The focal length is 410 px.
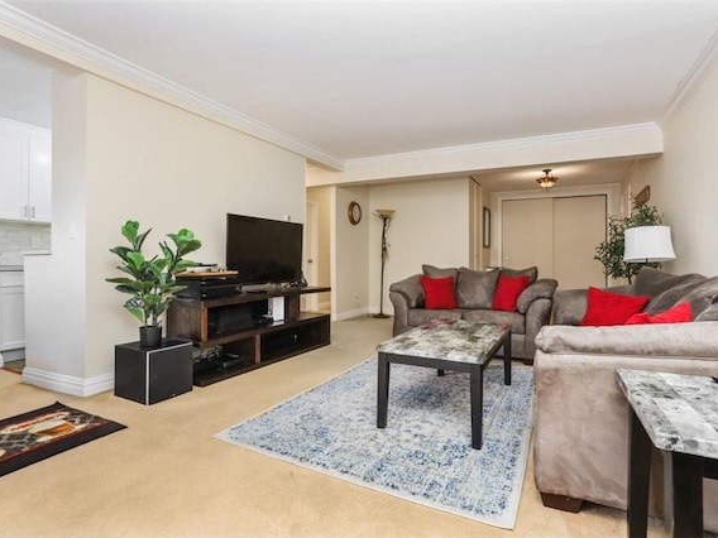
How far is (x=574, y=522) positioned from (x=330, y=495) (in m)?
0.91

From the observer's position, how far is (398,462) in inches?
74.2

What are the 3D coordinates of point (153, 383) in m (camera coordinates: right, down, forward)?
(-1.35, 0.75, 2.68)

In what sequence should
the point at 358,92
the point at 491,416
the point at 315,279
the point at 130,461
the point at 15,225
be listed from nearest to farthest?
1. the point at 130,461
2. the point at 491,416
3. the point at 358,92
4. the point at 15,225
5. the point at 315,279

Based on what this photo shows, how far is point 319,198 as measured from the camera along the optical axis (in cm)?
690

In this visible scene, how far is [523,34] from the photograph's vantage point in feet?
8.54

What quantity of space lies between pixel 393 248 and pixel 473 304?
2638 millimetres

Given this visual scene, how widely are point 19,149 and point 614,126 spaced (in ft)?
20.1

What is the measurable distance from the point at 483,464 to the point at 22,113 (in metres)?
4.79

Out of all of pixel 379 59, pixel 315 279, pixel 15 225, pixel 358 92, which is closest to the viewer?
pixel 379 59

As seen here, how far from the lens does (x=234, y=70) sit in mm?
3114

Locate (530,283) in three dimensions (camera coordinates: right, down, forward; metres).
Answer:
(1.81, 0.15, 4.29)

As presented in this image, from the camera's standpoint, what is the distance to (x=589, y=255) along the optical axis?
766 centimetres

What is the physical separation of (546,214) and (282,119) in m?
5.86

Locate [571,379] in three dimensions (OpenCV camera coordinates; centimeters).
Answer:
(77, 40, 147)

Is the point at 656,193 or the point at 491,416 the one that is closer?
the point at 491,416

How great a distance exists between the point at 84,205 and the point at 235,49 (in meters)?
1.50

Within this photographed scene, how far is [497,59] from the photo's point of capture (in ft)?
9.63

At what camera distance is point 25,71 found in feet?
9.93

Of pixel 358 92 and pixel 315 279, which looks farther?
pixel 315 279

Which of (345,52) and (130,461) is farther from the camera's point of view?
(345,52)

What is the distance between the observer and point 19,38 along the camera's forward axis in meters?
2.46

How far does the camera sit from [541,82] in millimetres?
3309
